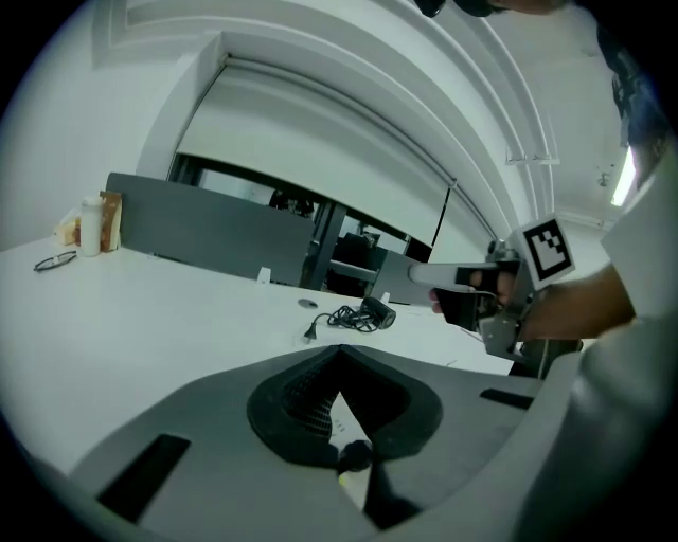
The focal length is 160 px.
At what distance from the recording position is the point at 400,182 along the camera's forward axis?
91.6cm

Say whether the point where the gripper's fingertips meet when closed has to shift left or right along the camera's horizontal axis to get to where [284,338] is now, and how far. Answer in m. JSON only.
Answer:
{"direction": "left", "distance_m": 0.120}

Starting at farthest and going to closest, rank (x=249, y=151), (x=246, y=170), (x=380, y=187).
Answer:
(x=380, y=187) → (x=246, y=170) → (x=249, y=151)

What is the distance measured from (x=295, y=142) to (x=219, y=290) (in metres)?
0.744

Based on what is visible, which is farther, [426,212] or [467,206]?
[467,206]

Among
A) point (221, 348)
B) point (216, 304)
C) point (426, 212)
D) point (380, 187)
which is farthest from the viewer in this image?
point (426, 212)

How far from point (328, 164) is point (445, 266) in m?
0.810

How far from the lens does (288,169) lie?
2.238ft

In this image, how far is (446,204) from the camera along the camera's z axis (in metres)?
1.120

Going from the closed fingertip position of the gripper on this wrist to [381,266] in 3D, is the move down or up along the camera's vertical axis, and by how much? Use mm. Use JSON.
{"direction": "up", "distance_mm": 68}

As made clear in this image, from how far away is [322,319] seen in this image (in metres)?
0.442

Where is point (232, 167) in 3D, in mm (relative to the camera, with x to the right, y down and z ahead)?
(-557, -544, 675)

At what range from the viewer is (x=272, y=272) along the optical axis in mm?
522

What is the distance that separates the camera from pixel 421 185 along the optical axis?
979mm

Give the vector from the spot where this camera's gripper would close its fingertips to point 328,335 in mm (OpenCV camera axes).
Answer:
(-29, 110, 270)

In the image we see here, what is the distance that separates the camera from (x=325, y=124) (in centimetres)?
66.3

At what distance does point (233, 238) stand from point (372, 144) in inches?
35.08

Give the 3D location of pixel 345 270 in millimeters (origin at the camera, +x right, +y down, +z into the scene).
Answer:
(55, 5, 1016)

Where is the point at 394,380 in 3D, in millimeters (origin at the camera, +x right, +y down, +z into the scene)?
(26, 50, 61)

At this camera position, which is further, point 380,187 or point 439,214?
point 439,214

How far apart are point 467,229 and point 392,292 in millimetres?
1303

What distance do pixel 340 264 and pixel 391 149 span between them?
797 millimetres

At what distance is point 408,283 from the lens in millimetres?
778

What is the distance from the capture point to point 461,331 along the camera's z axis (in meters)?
0.682

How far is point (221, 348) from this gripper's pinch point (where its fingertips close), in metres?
0.249

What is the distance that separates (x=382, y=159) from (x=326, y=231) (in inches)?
22.11

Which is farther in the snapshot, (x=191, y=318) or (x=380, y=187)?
(x=380, y=187)
